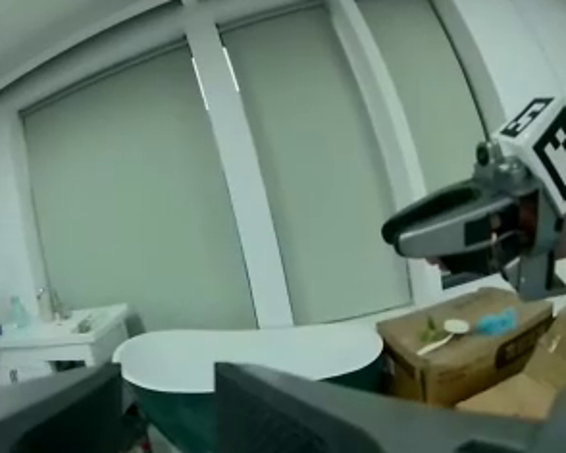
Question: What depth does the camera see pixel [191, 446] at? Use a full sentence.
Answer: The depth of pixel [191, 446] is 3.5 ft.

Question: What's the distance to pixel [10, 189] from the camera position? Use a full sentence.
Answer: The distance from the camera to pixel [10, 189] is 5.0 ft.

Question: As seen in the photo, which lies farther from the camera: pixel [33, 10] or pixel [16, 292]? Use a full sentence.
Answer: Comparing pixel [33, 10] with pixel [16, 292], the object at greater depth is pixel [16, 292].

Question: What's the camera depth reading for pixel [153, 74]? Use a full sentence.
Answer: The camera is separated from pixel [153, 74] by 5.8 ft.

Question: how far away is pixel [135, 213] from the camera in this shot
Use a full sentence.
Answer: From the viewpoint of this photo, pixel [135, 213] is 5.8 ft away.

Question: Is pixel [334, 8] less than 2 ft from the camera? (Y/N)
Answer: N

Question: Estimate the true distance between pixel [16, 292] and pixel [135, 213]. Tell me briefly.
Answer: Straight-line distance, pixel [16, 292] to pixel [135, 213]: 3.9 ft.

